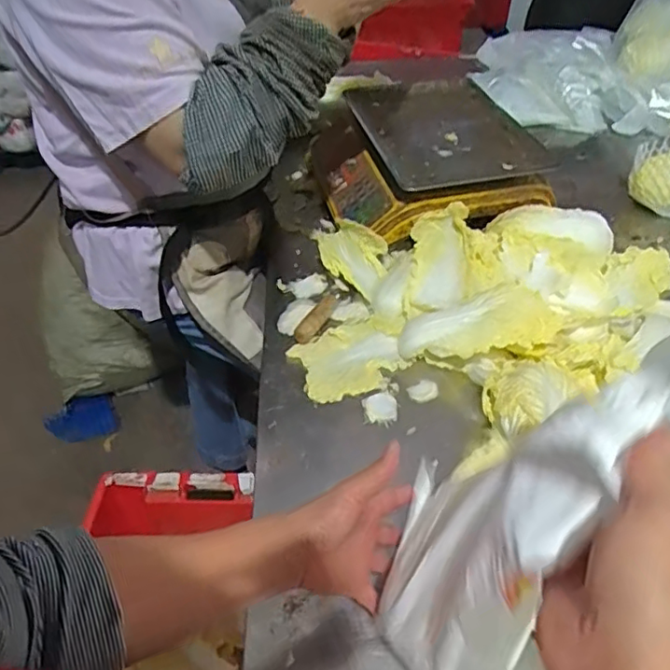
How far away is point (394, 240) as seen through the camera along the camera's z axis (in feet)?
2.93

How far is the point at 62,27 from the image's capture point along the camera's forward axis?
625 millimetres

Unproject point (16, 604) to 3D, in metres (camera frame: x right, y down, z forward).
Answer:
(-0.163, 0.137, 0.305)

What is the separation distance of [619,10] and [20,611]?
6.091ft

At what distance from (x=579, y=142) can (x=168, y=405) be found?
1.30m

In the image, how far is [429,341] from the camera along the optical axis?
2.466ft

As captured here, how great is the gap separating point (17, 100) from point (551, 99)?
222.6 centimetres

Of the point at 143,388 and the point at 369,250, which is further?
the point at 143,388

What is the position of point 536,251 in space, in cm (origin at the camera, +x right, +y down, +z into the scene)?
(28.1, -11.7, 83.4)

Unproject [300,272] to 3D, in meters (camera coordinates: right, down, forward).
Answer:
(-0.053, -0.093, 0.900)

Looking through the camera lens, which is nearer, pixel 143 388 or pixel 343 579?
pixel 343 579

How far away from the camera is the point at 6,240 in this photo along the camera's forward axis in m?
2.02

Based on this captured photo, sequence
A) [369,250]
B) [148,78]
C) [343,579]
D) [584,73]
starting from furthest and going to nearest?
[584,73] → [369,250] → [148,78] → [343,579]

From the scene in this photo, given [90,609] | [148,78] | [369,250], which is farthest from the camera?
[369,250]

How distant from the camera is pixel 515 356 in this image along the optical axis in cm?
72.8

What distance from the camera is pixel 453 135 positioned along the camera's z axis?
0.99m

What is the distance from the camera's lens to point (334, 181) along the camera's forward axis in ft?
3.32

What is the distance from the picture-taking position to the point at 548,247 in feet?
2.75

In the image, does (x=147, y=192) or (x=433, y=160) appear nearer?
(x=147, y=192)

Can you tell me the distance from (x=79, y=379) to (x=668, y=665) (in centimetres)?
171.4

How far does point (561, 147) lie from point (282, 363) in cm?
83.2

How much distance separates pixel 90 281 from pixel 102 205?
156 mm

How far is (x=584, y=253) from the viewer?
2.728 feet
